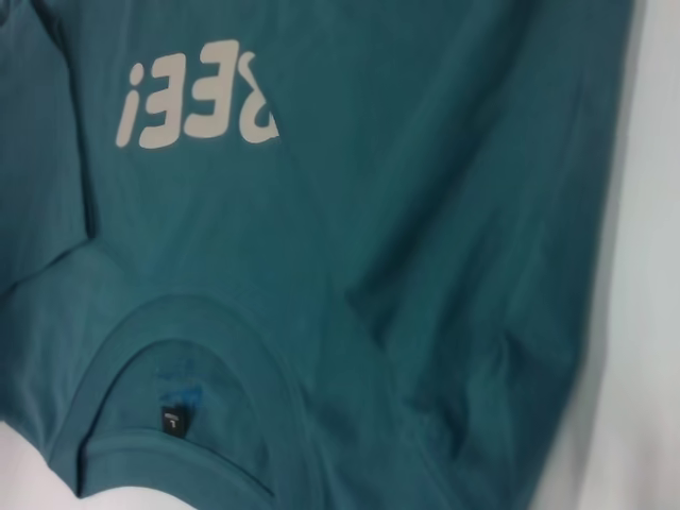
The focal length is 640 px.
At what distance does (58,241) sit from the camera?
1.378 ft

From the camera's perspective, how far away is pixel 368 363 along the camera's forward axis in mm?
270

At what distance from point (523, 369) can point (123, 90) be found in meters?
0.303

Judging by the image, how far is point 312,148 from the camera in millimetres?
306

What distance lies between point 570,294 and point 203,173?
207 mm

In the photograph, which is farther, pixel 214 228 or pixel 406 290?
pixel 214 228

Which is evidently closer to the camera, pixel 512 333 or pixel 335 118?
pixel 512 333

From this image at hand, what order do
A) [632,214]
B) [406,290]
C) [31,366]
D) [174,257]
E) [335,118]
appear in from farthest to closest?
1. [31,366]
2. [174,257]
3. [335,118]
4. [406,290]
5. [632,214]

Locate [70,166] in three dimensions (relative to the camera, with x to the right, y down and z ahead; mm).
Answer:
(-181, -60, 426)

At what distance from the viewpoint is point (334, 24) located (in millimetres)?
310

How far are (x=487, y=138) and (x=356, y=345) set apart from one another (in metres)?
0.101

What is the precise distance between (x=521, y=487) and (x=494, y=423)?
0.90 inches

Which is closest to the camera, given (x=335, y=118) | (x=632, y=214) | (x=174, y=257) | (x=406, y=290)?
(x=632, y=214)

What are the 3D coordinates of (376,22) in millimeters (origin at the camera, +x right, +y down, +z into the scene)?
(14, -107, 295)

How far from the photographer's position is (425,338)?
24.7 cm

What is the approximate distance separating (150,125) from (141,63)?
0.147 ft

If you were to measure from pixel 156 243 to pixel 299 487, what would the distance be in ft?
0.529

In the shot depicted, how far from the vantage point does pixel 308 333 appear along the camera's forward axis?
0.955ft

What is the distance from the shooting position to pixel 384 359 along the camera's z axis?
261mm

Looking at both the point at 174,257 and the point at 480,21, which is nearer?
the point at 480,21

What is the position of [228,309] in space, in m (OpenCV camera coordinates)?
(-0.059, 0.026, 0.323)

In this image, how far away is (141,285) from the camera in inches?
14.45

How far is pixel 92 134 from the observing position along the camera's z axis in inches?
16.48
